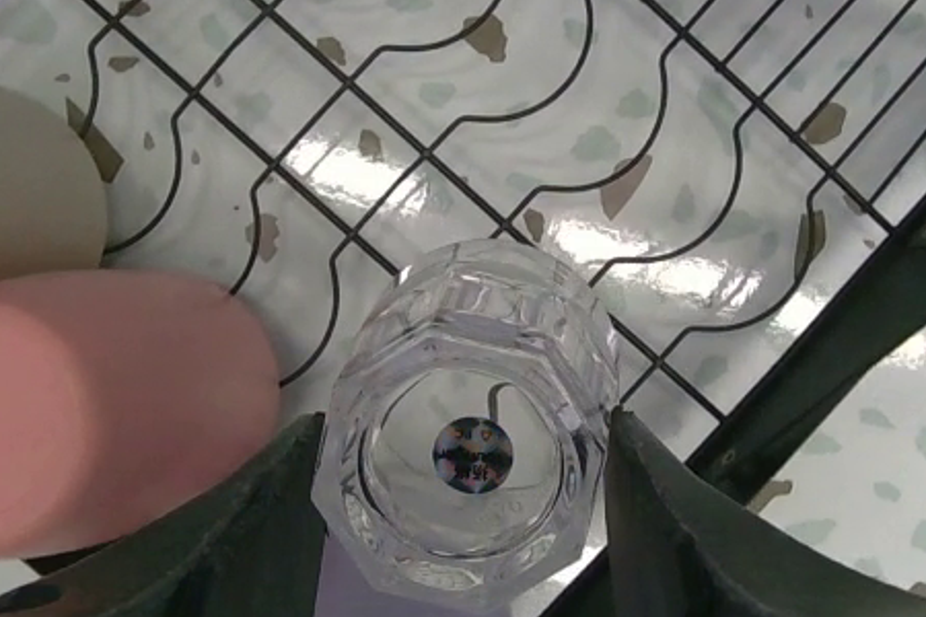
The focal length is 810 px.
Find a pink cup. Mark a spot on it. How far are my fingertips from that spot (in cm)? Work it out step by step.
Where the fingertips would meet: pixel (472, 427), depth ≈ 14.8 cm
Pink cup: pixel (36, 416), depth ≈ 15.7 cm
Ahead = object depth − fingertip depth = 15.7 − 14.8 = 0.9 cm
Right of the fingertips ≈ -8.7 cm
Down from the fingertips ≈ 0.0 cm
Straight-line distance = √(ahead² + right² + down²) = √(0.9² + (-8.7)² + 0.0²) = 8.7 cm
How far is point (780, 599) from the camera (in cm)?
6.9
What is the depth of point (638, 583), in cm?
10.9
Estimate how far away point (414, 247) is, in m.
0.29
